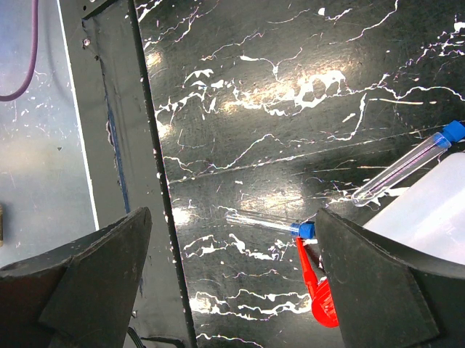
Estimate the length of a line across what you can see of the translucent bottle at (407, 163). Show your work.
Actual span ≈ 1.3 cm
Edge pixels: (403, 156), (413, 171)
Span in the image = √((413 - 403)² + (171 - 156)²) = 18 px
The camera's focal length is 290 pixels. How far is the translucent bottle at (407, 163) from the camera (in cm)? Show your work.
Distance = focal length · actual span / span in the image = 290 · 1.3 / 18 = 20.9 cm
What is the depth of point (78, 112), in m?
0.384
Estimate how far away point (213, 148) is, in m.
0.290
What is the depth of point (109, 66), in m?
0.351
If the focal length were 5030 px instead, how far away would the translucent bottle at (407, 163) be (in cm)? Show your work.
Distance = focal length · actual span / span in the image = 5030 · 1.3 / 18 = 363.3 cm
